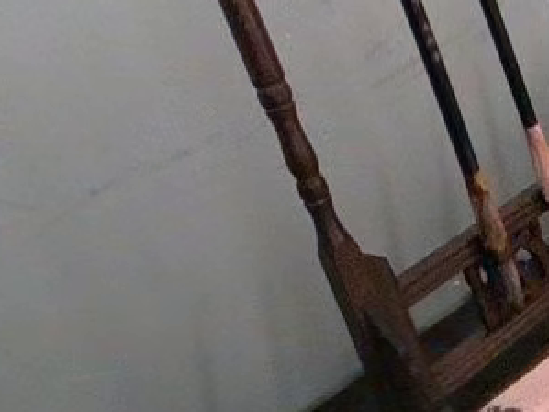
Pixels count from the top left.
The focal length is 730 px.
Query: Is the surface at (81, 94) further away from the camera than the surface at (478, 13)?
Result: nope
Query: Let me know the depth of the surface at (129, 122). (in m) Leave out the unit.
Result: 0.361
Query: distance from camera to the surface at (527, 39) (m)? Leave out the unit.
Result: 0.439
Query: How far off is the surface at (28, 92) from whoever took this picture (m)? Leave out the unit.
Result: 0.340
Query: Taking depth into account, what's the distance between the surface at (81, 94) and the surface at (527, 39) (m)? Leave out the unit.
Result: 0.270
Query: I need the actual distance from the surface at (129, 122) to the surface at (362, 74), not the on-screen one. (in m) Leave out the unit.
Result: 0.133
